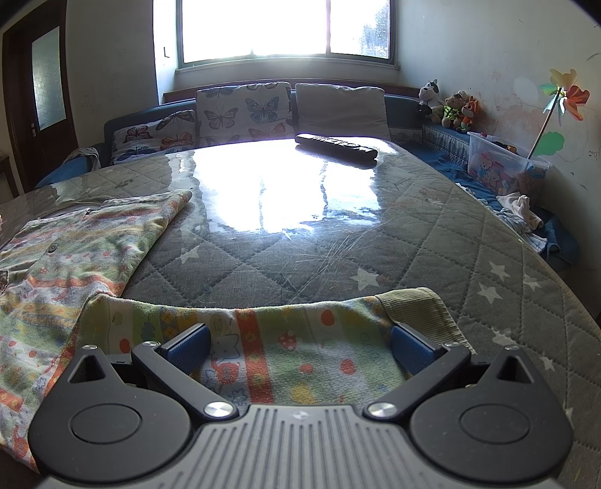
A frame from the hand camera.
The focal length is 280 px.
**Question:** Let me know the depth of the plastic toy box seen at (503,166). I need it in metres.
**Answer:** 0.973 metres

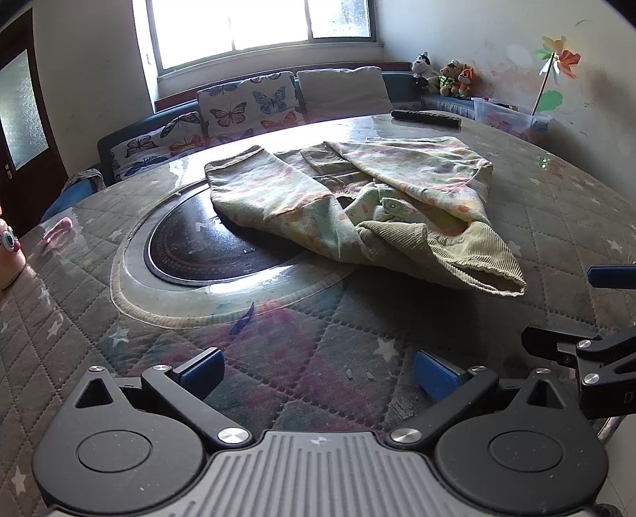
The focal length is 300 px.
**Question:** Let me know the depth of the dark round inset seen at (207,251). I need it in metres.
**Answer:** 0.263 metres

